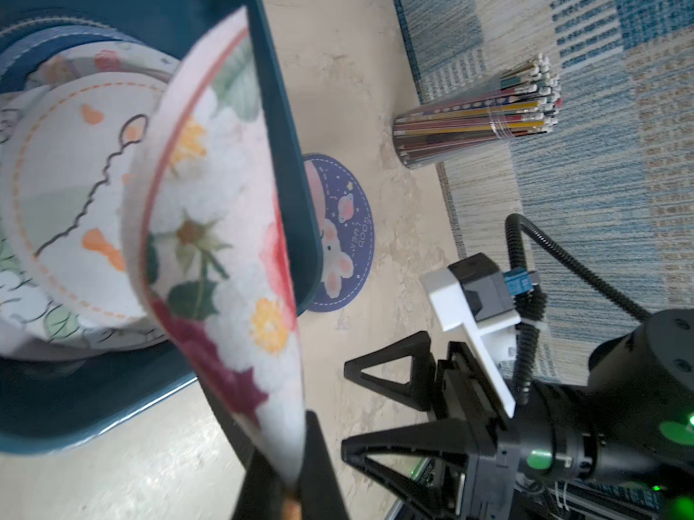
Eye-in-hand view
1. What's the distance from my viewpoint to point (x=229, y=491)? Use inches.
11.3
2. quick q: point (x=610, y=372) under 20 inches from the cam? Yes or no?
yes
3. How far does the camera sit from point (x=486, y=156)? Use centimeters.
56.2
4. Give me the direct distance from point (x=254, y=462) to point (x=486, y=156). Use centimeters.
58.5
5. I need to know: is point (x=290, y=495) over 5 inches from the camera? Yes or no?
no
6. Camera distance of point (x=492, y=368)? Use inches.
8.6
